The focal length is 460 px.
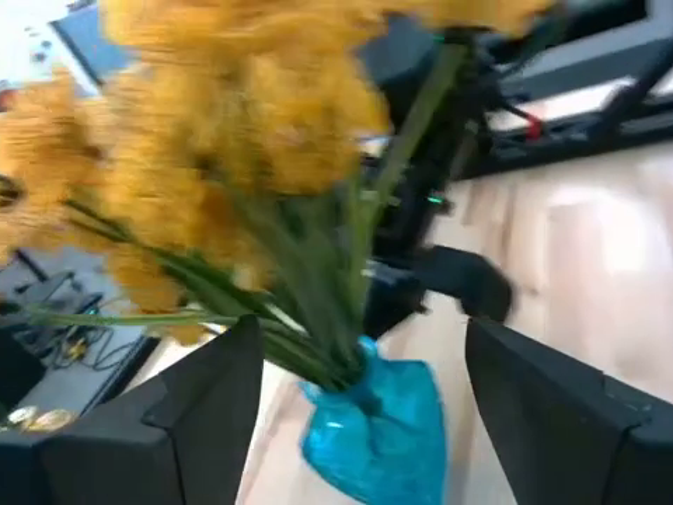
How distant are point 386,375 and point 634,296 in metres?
0.230

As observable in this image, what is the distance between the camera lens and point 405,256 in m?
0.283

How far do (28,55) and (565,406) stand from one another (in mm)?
6059

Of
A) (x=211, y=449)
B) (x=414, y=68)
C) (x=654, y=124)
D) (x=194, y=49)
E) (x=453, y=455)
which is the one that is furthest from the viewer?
(x=654, y=124)

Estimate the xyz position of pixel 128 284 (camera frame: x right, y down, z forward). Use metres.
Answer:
(-0.070, 0.011, 0.149)

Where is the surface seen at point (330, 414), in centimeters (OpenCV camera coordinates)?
(-0.3, 8.5, 23.8)

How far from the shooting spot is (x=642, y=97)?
0.461m

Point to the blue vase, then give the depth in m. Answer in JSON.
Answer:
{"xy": [379, 420], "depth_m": 0.238}

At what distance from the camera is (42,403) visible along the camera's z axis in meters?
2.273

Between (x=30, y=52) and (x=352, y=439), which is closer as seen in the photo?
(x=352, y=439)

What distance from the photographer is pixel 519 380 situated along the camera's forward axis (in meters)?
0.082

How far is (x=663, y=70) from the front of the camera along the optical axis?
438 mm

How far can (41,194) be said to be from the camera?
0.109 meters

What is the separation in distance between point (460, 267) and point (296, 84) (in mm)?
166

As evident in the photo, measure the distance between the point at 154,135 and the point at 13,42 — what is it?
606.3 centimetres

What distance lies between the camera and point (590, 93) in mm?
608

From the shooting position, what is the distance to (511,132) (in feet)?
1.906

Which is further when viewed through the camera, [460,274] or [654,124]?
[654,124]
